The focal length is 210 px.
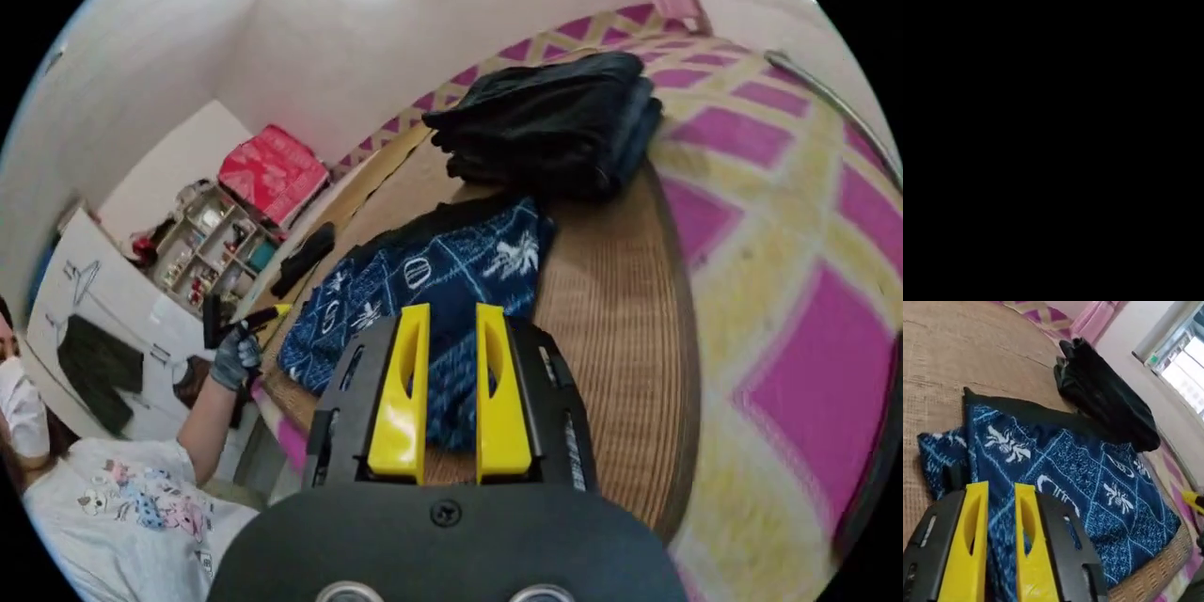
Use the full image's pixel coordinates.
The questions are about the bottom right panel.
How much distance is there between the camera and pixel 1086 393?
751mm

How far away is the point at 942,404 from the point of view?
37.0 cm

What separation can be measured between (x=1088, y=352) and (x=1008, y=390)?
0.330 meters

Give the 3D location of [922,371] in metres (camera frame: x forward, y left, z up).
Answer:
(0.401, 0.284, 0.194)

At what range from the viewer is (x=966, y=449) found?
29.8cm

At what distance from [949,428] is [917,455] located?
0.089m

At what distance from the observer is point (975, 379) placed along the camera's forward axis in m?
0.504

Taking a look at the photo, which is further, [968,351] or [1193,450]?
[1193,450]

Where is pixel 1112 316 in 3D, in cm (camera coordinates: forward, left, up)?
(196.7, -66.0, 138.3)

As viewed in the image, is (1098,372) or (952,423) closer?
(952,423)

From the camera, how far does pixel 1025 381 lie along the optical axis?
2.208ft

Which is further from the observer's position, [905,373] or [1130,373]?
[1130,373]

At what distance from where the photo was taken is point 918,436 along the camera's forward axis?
268 mm

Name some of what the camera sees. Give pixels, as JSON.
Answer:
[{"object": "blue patterned long sleeve", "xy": [1077, 469]}]

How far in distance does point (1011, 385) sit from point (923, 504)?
1.473 feet

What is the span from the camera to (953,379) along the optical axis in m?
0.446

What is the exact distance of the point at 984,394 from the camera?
47.7 cm

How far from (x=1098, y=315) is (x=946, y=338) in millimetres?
1867
